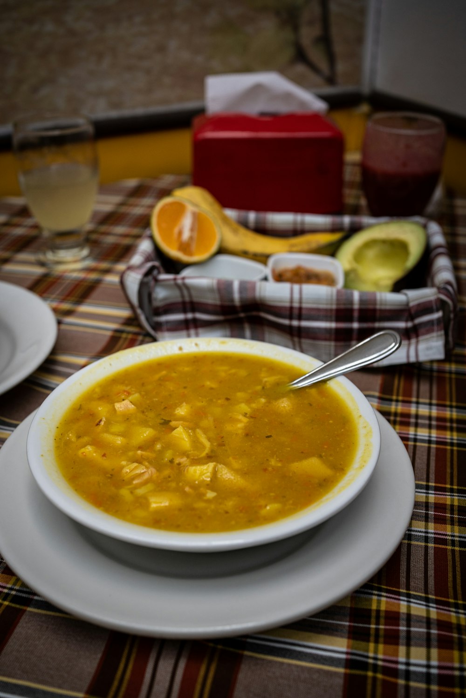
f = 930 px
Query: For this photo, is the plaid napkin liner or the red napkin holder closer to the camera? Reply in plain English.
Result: Looks like the plaid napkin liner.
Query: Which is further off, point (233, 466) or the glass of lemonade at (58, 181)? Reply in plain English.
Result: The glass of lemonade at (58, 181), it's more distant.
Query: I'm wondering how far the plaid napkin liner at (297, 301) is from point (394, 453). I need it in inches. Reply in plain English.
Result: 6.3 in
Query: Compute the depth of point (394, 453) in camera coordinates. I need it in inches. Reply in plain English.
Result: About 22.7 in from the camera.
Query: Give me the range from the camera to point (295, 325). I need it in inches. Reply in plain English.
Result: About 27.5 in.
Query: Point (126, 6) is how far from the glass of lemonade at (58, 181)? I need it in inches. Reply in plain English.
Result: Best guess: 13.4 in.
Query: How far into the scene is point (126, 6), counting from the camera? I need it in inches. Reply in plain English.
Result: 42.4 in.
